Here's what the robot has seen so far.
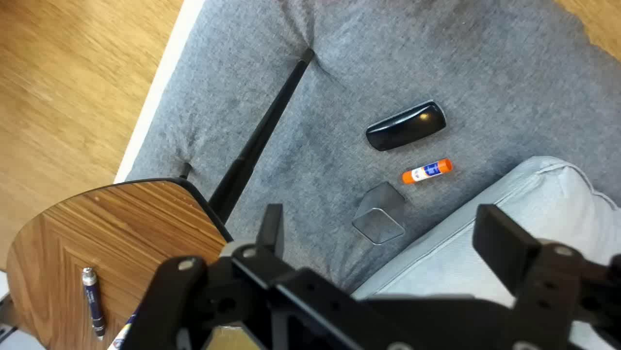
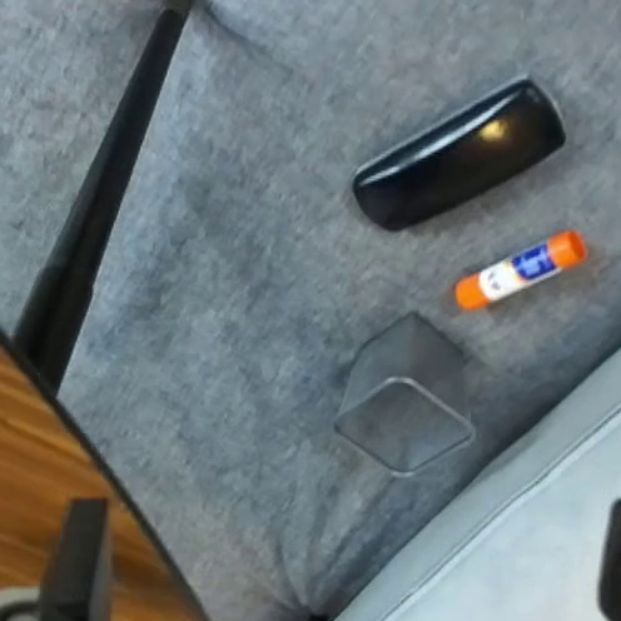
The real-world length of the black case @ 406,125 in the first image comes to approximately 6.1 in.
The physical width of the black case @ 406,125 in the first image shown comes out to 2.5 in.
